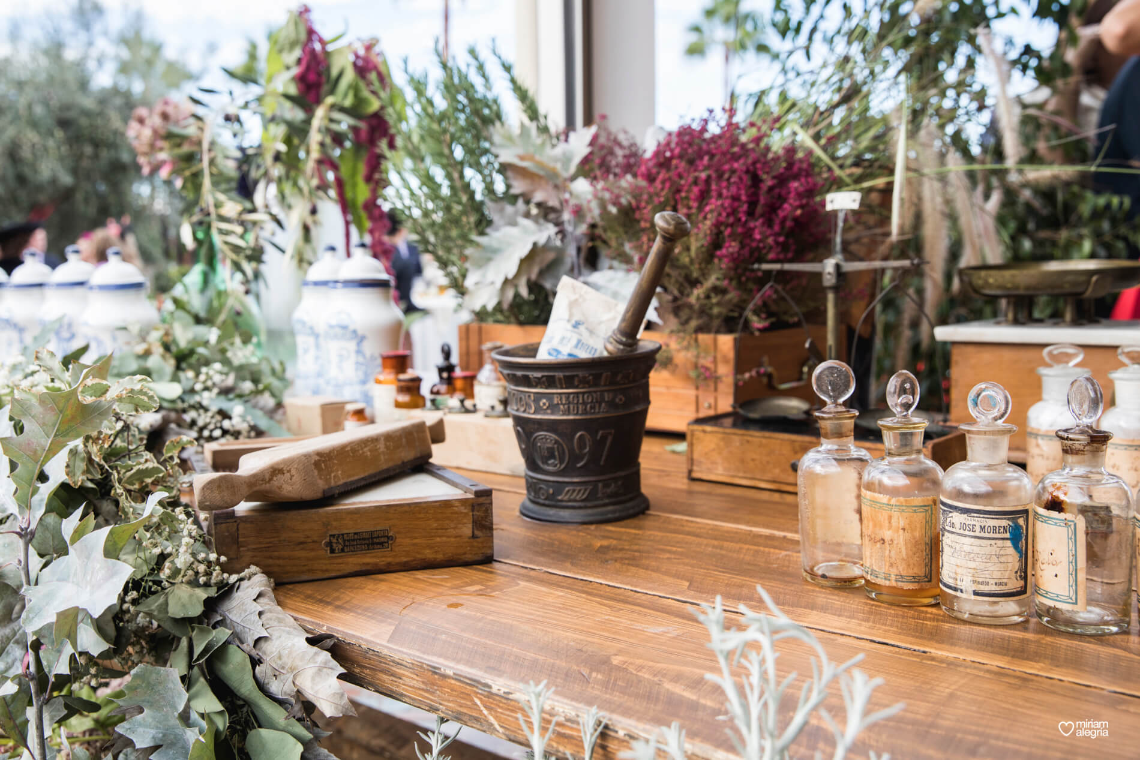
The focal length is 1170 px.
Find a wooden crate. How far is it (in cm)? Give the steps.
Pixel: (684, 367)
Edges: (462, 353), (842, 353)
Apparent size = 842 − 462 = 380 px
Physical size ≈ 46.4 cm
Distance = focal length × physical size ÷ apparent size = 1170 × 46.4 ÷ 380 = 142.9 cm
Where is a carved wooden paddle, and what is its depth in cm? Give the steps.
Pixel: (319, 465)
Edges: (194, 495), (440, 435)
Apparent size = √((440 − 194)² + (495 − 435)²) = 253 px
Physical size ≈ 20.6 cm
Distance = focal length × physical size ÷ apparent size = 1170 × 20.6 ÷ 253 = 95.3 cm
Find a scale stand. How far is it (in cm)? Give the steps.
Pixel: (838, 266)
Edges: (828, 358), (852, 192)
Apparent size = √((852 − 828)² + (358 − 192)²) = 168 px
Physical size ≈ 16.8 cm
Distance = focal length × physical size ÷ apparent size = 1170 × 16.8 ÷ 168 = 117.0 cm
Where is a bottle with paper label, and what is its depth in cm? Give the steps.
Pixel: (1083, 530)
Edges: (1083, 377), (1083, 633)
Apparent size = 633 − 377 = 256 px
Physical size ≈ 17.1 cm
Distance = focal length × physical size ÷ apparent size = 1170 × 17.1 ÷ 256 = 78.2 cm
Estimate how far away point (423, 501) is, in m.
0.960
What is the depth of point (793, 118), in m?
1.519
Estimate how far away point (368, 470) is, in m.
0.990
